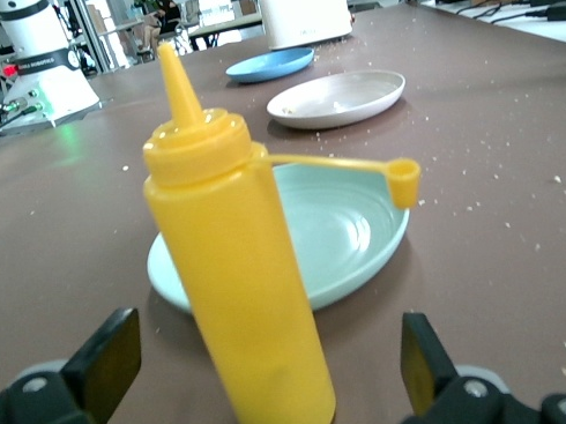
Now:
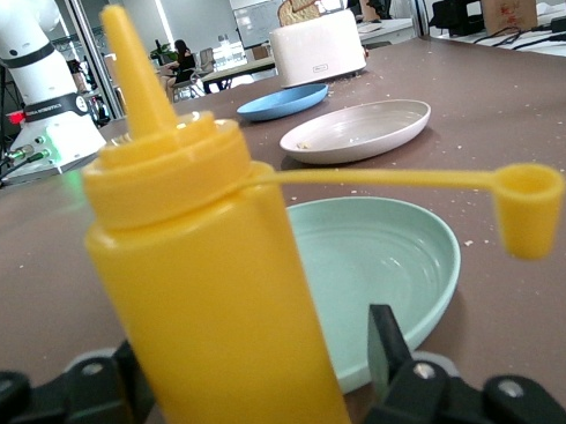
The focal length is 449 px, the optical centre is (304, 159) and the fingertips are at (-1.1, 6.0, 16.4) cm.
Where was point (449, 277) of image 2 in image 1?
[398, 228]
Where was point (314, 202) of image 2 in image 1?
[296, 164]
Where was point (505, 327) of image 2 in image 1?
[438, 266]
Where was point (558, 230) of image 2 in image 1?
[494, 194]
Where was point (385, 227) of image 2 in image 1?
[354, 187]
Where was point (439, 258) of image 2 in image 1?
[394, 213]
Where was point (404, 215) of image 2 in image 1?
[371, 179]
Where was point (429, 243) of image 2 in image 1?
[388, 201]
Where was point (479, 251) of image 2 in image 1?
[429, 209]
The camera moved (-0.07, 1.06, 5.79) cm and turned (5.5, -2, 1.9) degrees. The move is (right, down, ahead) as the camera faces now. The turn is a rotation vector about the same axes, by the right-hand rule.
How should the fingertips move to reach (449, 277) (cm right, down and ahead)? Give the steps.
Match in image 1: (398, 228)
Lens distortion: small
With the camera's turn undone = (398, 228) rotated by (-5.5, 2, -1.9) degrees = (420, 270)
Disparity in x = 420 - 449 = -29 px
Pixels from centre = 420 - 304 = 116 px
Depth = (focal length · move right - pixels from centre · move ahead) / disparity = (449 · (-0.07) - 116 · 5.79) / (-29) = (-31.43 - 671.64) / (-29) = -703.07 / (-29) = 24.2 cm
Right of the camera = (x - centre x) · depth / focal length = (449 - 304) · 24.2 / 449 = 7.8 cm
Down from the camera = (y - centre y) · depth / focal length = (277 - 159) · 24.2 / 449 = 6.4 cm
Offset = (right, down, depth) - fingertips = (7.8, 6.4, 24.2) - (-1.1, 6.0, 16.4) = (8.9, 0.4, 7.8) cm
Would the fingertips close on that exact spot? no
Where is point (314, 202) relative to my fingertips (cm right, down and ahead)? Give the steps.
Match in image 1: (296, 164)
Lens distortion: small
With the camera's turn undone = (296, 164) rotated by (-5.5, 2, -1.9) degrees = (313, 207)
Disparity in y = 207 - 202 = 5 px, too small to triangulate
Estimated depth ≈ 36.6 cm
Right of the camera = (x - centre x) · depth / focal length = (314 - 304) · 36.6 / 449 = 0.8 cm
Down from the camera = (y - centre y) · depth / focal length = (202 - 159) · 36.6 / 449 = 3.5 cm
Offset = (right, down, depth) - fingertips = (0.8, 3.5, 36.6) - (-1.1, 6.0, 16.4) = (1.9, -2.5, 20.2) cm
Would the fingertips close on that exact spot? no
